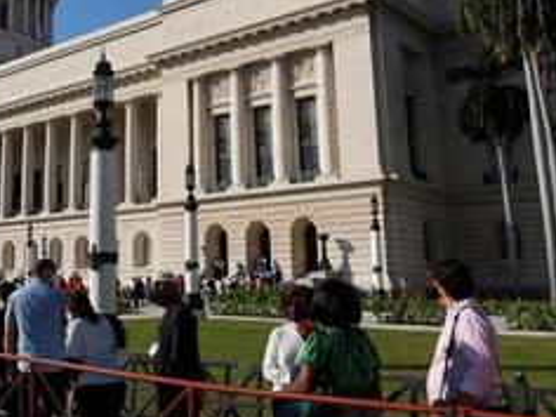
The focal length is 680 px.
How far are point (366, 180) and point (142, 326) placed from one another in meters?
16.6

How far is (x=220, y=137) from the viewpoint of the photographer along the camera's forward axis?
137 feet

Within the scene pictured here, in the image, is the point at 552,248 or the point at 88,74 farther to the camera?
the point at 88,74

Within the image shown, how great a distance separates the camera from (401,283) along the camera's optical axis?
34745mm

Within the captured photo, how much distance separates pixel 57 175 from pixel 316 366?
50.7 m

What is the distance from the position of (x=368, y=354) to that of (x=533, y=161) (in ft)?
129

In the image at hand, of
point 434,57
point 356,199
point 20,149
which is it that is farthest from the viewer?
point 20,149

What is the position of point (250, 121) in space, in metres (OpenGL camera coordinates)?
(-1.76, 5.08, -40.33)

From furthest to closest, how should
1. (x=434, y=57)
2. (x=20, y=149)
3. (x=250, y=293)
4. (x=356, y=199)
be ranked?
(x=20, y=149), (x=434, y=57), (x=356, y=199), (x=250, y=293)

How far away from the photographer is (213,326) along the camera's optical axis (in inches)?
852

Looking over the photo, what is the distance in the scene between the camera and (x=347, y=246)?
3563cm

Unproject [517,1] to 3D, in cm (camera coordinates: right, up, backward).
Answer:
(952, 856, -3097)

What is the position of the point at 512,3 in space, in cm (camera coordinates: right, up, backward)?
(939, 852, -3113)

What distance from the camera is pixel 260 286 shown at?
32086 mm

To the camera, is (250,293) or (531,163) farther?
(531,163)

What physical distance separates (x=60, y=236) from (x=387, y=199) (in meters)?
25.2

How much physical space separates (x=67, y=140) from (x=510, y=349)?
42511 millimetres

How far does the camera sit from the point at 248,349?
1528 cm

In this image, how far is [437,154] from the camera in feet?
137

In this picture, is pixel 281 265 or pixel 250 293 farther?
pixel 281 265

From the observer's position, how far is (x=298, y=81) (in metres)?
39.1

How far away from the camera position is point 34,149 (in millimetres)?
53053

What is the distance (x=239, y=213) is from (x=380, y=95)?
9852 mm
